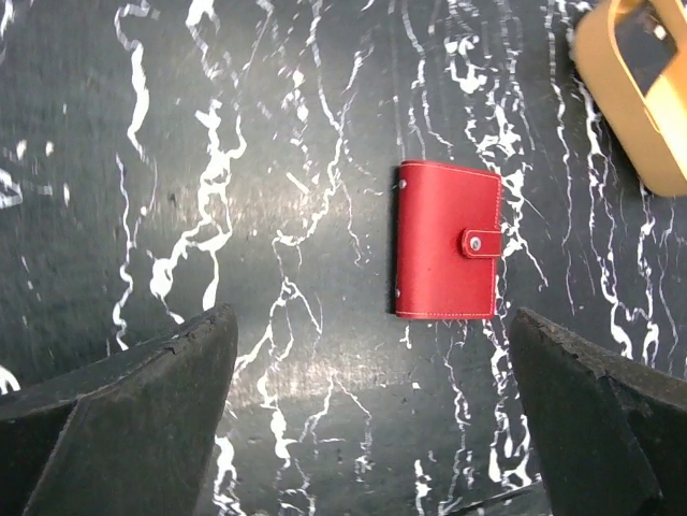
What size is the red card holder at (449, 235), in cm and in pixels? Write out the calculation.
Real span ≈ 10.3 cm
Opposite edges: (447, 318), (451, 165)
Span in pixels = sqrt((451 - 447)^2 + (318 - 165)^2) = 153 px
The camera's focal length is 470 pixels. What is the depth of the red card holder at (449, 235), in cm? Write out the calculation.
Depth = focal length * real span / span in pixels = 470 * 10.3 / 153 = 31.6 cm
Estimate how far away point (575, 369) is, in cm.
9.9
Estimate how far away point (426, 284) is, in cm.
30.6
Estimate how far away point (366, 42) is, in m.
0.313
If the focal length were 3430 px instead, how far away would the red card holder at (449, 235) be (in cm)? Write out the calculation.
Depth = focal length * real span / span in pixels = 3430 * 10.3 / 153 = 230.9 cm
